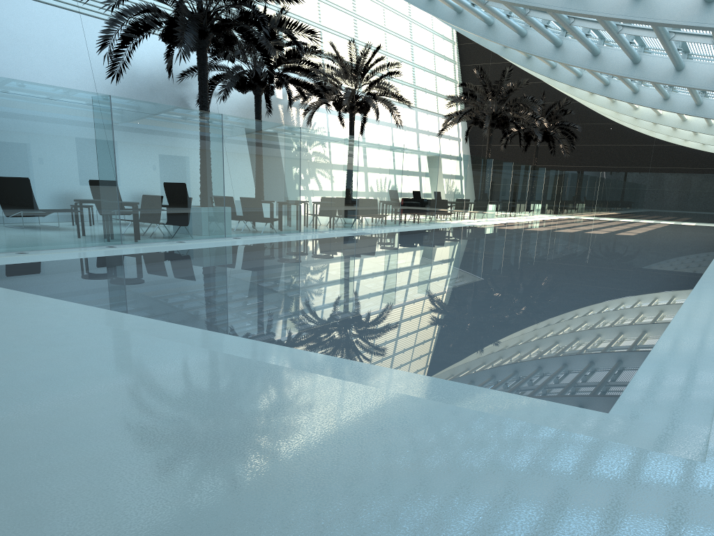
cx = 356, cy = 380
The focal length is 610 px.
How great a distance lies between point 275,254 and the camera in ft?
38.1

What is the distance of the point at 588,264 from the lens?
471 inches

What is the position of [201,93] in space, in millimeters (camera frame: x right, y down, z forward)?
(-3594, -6651, 14083)

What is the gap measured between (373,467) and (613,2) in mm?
9320

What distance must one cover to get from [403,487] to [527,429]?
104 centimetres

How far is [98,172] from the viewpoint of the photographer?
11.1 m

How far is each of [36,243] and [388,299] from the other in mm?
6672

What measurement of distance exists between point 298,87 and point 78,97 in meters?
12.4

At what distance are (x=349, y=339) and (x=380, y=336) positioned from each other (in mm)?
314

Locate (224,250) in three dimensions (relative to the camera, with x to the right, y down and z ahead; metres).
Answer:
(-2.58, -2.54, 11.87)

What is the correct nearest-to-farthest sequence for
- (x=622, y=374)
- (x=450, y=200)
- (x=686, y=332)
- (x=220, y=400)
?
(x=220, y=400)
(x=622, y=374)
(x=686, y=332)
(x=450, y=200)

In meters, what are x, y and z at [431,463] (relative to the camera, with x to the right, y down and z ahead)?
(0.36, 0.39, 2.91)

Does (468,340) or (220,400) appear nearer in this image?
(220,400)

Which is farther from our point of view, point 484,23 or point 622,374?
point 484,23

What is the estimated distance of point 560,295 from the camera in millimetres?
8181

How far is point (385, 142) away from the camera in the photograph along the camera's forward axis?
63.0 feet

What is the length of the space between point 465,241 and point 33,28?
42.4 ft

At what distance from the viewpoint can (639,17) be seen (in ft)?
29.0

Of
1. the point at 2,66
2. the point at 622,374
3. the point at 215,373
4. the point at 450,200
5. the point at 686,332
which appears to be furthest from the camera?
the point at 450,200

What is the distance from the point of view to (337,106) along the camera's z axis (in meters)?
24.5

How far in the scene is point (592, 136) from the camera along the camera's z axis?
37245 millimetres

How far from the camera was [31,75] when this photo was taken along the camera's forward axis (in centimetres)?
1622

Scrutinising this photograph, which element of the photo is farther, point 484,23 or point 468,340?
point 484,23
